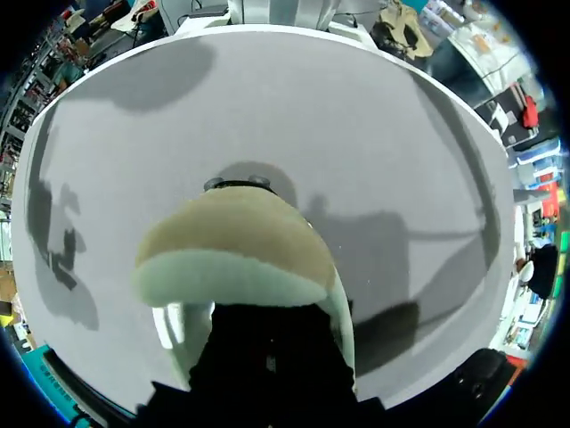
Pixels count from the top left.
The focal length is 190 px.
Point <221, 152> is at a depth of 0.147 m.
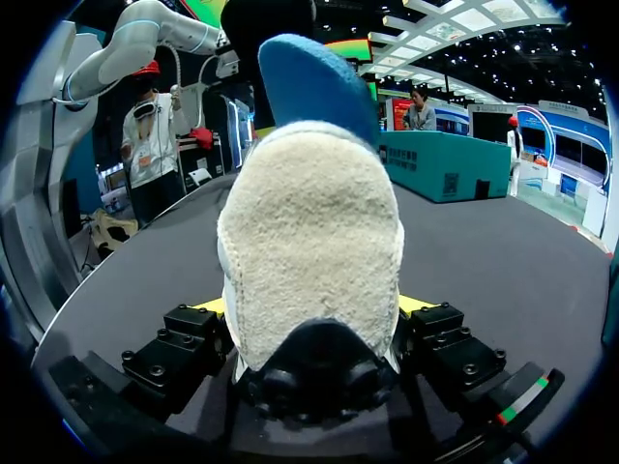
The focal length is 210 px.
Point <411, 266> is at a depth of 0.186 m.
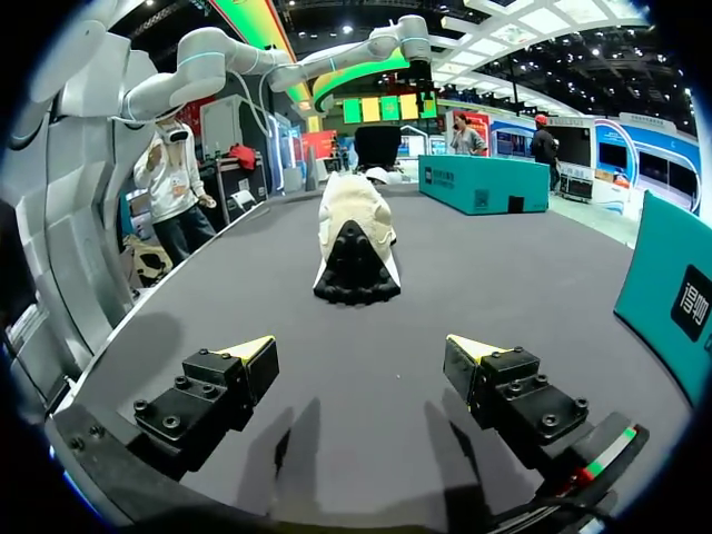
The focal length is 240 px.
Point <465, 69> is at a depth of 4.552 m.
